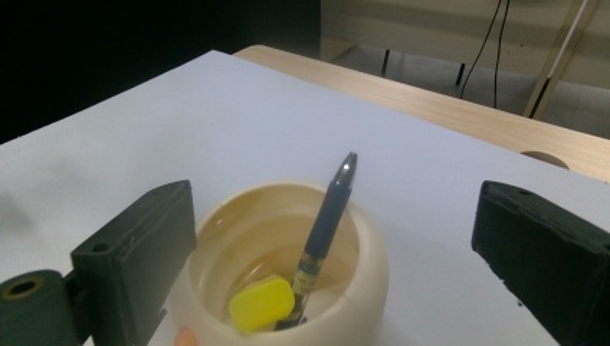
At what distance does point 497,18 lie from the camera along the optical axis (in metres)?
1.142

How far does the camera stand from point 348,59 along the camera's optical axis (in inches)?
77.13

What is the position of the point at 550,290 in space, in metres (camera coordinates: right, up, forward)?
(0.055, -0.026, 0.069)

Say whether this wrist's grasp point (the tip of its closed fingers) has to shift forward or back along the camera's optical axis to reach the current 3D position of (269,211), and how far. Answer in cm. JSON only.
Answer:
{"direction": "forward", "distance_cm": 6.9}

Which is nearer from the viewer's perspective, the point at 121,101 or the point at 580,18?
the point at 121,101

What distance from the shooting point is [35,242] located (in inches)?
11.32

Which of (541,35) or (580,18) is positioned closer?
(580,18)

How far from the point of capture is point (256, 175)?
0.323 metres

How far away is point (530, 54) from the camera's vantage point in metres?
1.155

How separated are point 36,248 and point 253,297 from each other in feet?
0.923

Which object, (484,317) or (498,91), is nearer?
(484,317)

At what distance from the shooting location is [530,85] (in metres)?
1.475

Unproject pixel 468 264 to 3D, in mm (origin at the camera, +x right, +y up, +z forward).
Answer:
(121, -67, 228)

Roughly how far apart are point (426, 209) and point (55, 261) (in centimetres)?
32.5

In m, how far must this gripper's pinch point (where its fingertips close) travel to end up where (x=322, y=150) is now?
0.231

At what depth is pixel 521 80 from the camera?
1.521 meters

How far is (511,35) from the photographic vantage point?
1.155 meters

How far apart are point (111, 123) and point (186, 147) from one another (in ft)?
0.486

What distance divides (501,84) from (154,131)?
5.448ft

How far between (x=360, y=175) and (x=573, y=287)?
0.245 meters

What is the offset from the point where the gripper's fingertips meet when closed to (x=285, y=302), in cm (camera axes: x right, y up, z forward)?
(-1.6, -4.0, 0.4)

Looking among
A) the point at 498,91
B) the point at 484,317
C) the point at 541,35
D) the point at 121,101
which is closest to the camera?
the point at 484,317

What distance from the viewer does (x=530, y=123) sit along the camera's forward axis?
37.2 cm

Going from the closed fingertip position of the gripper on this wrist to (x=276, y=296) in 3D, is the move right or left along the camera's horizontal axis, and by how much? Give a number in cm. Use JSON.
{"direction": "left", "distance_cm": 1.9}

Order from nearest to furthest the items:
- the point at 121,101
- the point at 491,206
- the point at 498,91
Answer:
the point at 491,206 → the point at 121,101 → the point at 498,91

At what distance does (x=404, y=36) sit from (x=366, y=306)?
150.5 cm

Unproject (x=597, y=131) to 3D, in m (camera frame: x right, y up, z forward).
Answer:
(1.168, 0.166, 1.232)
